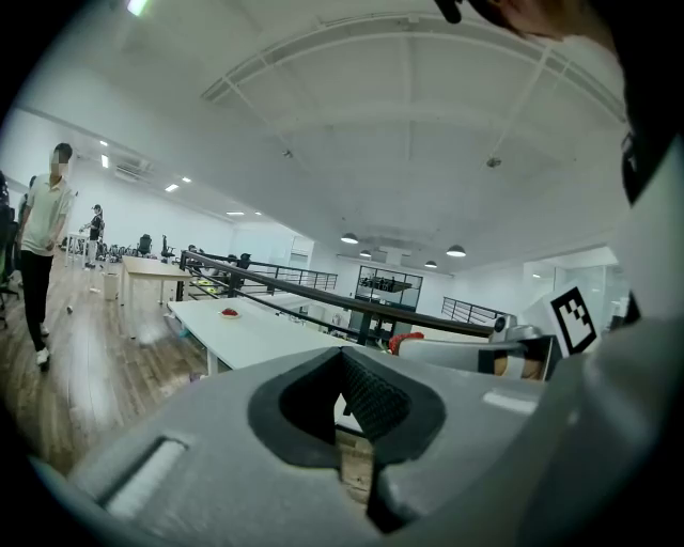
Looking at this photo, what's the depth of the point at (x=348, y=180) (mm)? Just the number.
3955

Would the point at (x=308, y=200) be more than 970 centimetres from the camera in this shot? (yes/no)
no

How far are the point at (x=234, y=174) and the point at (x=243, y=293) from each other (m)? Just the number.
2.493

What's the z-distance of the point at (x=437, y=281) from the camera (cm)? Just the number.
766.5

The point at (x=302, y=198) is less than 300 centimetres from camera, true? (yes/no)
no

